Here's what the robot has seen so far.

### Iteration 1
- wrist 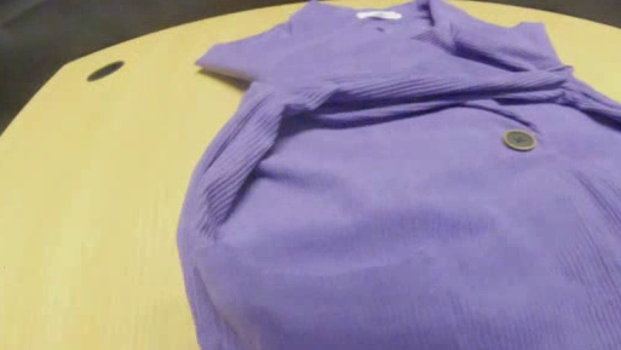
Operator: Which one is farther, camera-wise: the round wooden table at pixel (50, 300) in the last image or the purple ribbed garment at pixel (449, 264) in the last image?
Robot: round wooden table
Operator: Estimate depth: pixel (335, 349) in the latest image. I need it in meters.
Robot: 0.144

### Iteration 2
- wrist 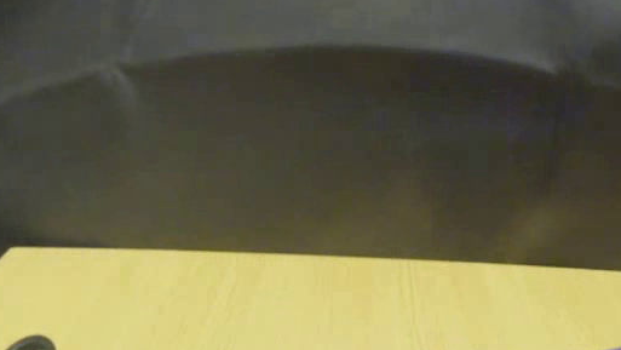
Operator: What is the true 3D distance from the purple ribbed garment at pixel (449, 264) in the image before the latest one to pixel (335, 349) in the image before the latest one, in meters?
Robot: 0.075
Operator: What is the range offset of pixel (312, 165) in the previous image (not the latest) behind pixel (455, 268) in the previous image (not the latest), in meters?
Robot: 0.073

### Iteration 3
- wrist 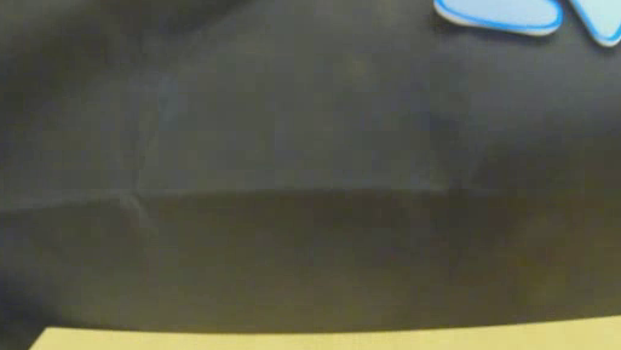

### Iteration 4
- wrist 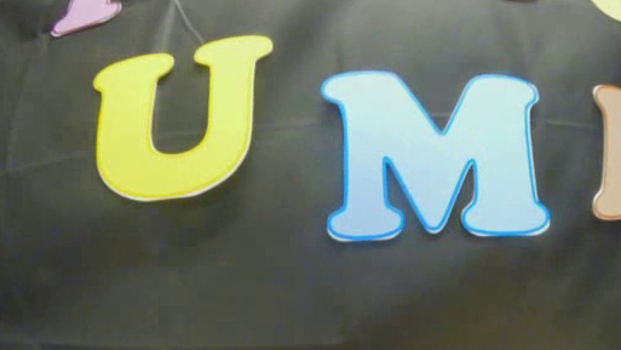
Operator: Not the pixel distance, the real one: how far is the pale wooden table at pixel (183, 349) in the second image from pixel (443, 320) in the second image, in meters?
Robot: 0.187
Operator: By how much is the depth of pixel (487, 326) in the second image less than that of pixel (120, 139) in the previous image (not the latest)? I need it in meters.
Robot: 0.172
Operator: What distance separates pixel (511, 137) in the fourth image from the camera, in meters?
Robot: 0.668
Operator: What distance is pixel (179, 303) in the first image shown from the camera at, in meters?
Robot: 0.190
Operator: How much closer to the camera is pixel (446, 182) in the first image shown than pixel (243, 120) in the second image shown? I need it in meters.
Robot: 0.085
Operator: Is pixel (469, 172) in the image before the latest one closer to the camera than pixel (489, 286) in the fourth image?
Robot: Yes
